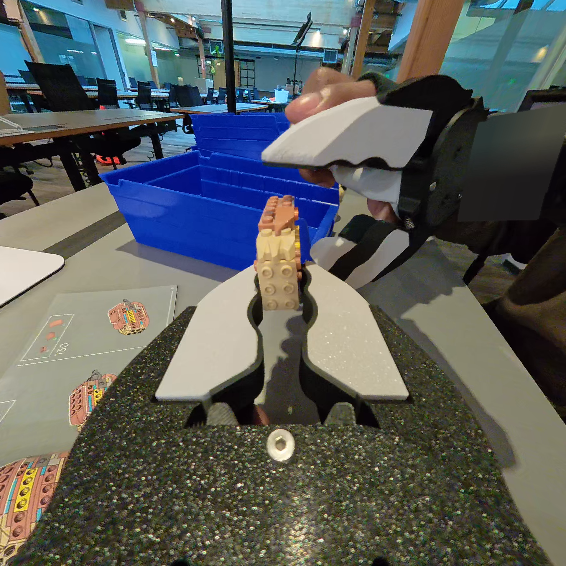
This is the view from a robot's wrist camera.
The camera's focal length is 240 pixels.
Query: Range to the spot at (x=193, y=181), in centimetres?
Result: 46.5
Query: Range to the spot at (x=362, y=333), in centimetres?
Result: 8.2
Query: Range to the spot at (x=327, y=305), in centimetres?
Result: 9.4
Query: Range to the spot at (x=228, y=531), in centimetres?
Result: 3.9
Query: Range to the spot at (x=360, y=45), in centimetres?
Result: 436.6
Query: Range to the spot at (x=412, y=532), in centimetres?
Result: 3.9
